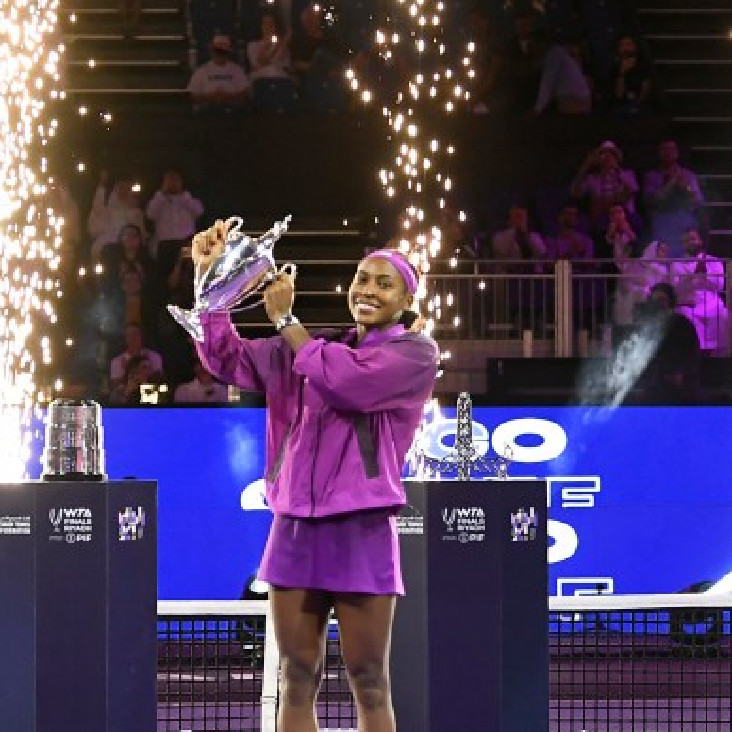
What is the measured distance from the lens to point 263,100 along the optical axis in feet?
69.9

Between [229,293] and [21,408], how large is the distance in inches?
321

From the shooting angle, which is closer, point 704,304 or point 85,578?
point 85,578

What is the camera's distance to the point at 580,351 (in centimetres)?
1779

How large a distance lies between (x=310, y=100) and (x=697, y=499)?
5.96 m

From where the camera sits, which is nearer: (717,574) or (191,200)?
(717,574)

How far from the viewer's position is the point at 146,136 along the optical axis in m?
21.0

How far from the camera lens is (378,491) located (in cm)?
816

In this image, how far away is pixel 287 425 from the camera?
832cm

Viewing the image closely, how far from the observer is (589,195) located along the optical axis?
19808 millimetres

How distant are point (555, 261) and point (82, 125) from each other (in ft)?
15.2

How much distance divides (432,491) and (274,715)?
2.44 m

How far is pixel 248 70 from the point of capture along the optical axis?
2160 centimetres

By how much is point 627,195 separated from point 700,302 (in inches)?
69.7

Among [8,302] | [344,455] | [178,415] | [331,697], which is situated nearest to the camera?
[344,455]

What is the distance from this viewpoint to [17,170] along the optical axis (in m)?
20.5

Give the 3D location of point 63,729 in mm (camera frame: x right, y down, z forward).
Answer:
(-960, 1151, 8888)

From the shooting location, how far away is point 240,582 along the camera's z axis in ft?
53.2

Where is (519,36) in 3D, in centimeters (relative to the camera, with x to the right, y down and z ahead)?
(119, -254, 2160)

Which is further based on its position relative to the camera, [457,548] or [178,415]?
[178,415]

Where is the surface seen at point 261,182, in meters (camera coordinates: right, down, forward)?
(-0.78, -1.37, 20.90)

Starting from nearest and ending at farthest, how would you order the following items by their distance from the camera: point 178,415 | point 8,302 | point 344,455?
1. point 344,455
2. point 178,415
3. point 8,302

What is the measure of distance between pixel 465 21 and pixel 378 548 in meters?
13.9
